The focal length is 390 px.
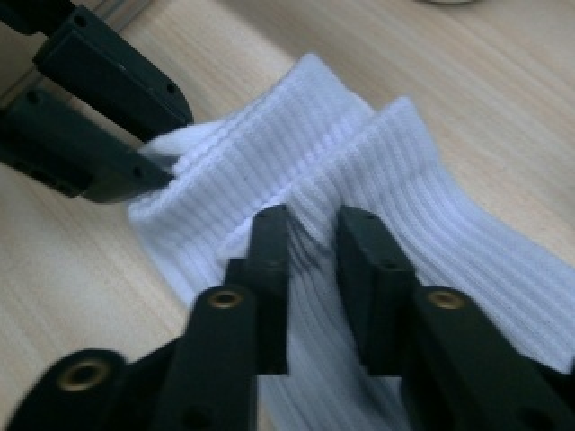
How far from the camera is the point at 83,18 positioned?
0.318ft

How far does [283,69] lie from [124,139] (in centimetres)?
6.1

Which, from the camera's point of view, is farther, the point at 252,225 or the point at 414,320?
the point at 252,225

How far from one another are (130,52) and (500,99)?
11.7cm

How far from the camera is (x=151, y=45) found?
0.476 ft

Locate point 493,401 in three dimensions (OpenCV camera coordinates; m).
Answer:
(0.025, 0.023, 0.048)

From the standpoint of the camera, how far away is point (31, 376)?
12.0 centimetres

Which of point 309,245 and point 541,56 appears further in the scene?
point 541,56

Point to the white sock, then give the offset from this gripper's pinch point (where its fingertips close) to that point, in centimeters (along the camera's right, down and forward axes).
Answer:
(403, 196), offset (2.4, -1.1, -0.8)

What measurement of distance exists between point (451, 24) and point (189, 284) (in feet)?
0.410

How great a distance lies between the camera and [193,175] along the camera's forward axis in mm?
108

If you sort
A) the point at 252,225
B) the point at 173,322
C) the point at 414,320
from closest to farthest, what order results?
1. the point at 414,320
2. the point at 252,225
3. the point at 173,322

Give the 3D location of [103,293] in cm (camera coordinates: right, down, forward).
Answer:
(-5.9, 2.5, 12.4)

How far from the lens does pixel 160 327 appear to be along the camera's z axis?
12.1 cm

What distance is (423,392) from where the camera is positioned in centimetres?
6.5

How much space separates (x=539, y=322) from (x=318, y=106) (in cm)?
7.8

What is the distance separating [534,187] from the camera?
4.84 inches

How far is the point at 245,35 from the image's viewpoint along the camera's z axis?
0.143 metres
